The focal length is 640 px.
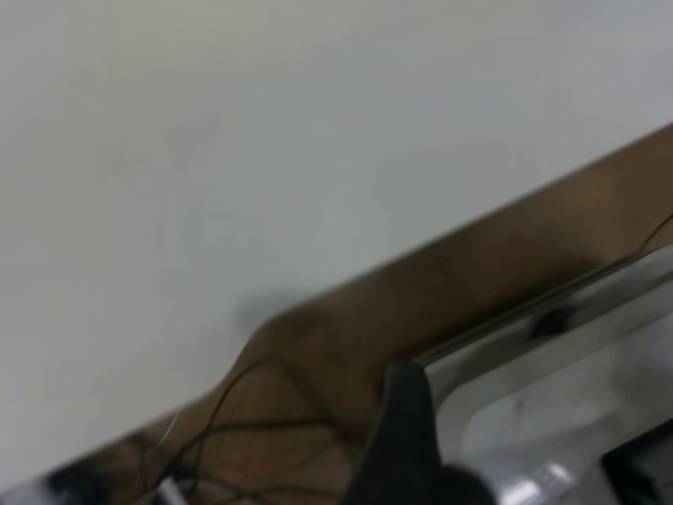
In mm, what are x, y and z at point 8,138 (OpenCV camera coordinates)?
(-192, -70, 373)

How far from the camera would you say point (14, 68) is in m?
0.378

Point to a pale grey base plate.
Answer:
[546, 400]

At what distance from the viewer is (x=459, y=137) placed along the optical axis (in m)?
0.400

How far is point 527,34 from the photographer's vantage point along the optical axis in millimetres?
413

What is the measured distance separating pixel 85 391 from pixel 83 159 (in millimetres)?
133

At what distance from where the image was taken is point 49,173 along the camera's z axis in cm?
37.3

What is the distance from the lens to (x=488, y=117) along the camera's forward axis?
403mm

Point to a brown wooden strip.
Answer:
(472, 274)

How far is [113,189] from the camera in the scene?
0.375m

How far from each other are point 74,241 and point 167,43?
0.428 feet

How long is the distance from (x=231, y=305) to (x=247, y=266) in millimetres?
24

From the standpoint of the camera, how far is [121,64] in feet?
1.266

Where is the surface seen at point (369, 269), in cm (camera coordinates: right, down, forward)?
(1.5, 0.6, 38.3)

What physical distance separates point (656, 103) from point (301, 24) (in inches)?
9.05

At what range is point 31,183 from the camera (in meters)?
0.371
